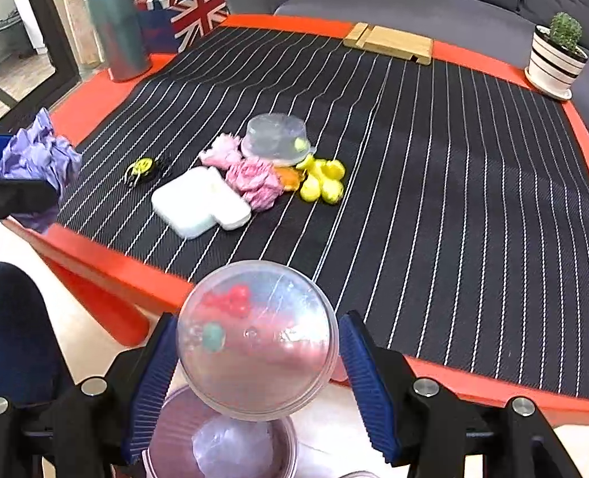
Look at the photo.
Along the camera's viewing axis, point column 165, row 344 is 9.7 cm out.
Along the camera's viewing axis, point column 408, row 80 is 39.1 cm out.
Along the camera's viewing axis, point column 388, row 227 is 26.0 cm out.
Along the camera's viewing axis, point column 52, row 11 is 102.5 cm out.
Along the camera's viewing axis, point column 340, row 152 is 30.7 cm out.
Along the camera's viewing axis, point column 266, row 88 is 36.3 cm out.
